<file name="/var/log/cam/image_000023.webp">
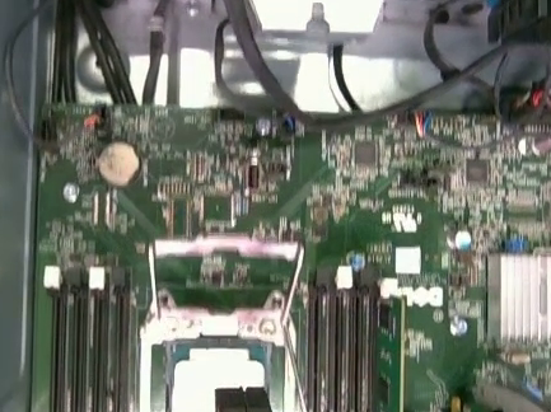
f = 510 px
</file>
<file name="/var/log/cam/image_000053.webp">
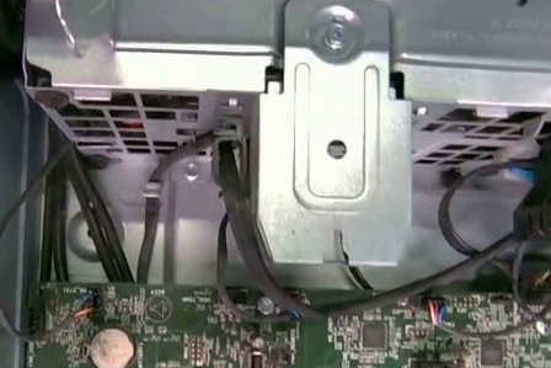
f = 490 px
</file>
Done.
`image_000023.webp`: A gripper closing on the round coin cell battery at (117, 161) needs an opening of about 2 cm.
